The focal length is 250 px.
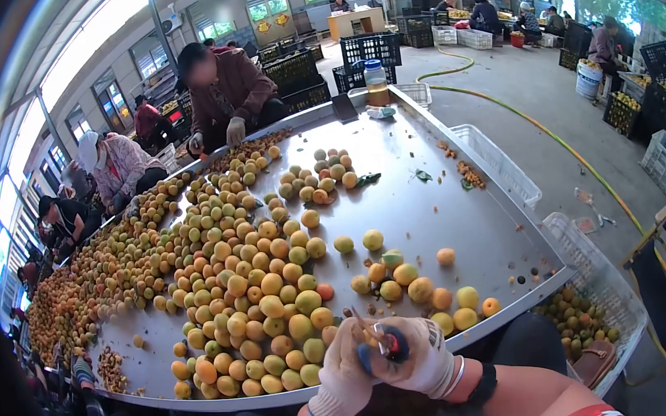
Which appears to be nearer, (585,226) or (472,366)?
(472,366)

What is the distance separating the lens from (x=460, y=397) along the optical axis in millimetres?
213

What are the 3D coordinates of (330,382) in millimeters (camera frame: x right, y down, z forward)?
(-11, 195, 234)

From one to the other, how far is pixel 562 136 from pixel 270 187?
155.2cm

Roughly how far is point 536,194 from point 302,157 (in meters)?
0.819

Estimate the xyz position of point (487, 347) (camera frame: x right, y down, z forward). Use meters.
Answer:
(0.251, 0.239, 0.317)

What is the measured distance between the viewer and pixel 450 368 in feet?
0.769

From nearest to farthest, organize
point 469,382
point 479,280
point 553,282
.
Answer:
point 469,382 < point 553,282 < point 479,280

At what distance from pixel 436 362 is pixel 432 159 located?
1.927 feet

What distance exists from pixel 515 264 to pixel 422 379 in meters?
0.347

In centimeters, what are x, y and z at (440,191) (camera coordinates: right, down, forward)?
(27.5, -4.3, 60.6)

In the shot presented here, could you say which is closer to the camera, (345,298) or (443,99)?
(345,298)

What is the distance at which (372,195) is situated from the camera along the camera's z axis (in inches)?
26.67

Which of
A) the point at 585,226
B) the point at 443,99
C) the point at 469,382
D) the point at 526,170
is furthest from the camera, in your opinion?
the point at 443,99

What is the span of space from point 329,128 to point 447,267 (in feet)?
2.368

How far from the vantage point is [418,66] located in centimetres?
214.2

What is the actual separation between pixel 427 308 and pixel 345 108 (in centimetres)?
84.9

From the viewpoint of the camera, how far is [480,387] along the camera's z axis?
0.680ft

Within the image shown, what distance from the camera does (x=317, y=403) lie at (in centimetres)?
23.3

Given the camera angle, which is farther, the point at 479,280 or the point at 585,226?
the point at 585,226

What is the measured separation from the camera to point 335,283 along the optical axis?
534mm

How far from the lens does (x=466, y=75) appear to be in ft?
5.804

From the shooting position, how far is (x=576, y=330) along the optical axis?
40.2cm
